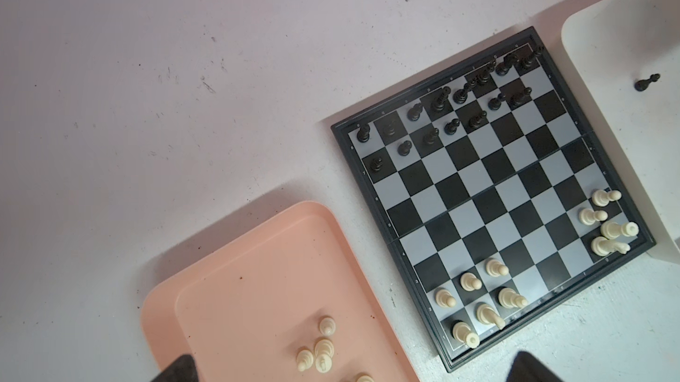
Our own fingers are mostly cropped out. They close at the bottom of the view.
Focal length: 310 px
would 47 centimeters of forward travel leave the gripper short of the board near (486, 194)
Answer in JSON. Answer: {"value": false}
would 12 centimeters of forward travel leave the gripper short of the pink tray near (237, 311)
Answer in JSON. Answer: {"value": true}
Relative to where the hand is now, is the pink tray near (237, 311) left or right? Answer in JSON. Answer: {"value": "left"}
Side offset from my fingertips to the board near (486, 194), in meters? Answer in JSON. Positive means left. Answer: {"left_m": -0.142}
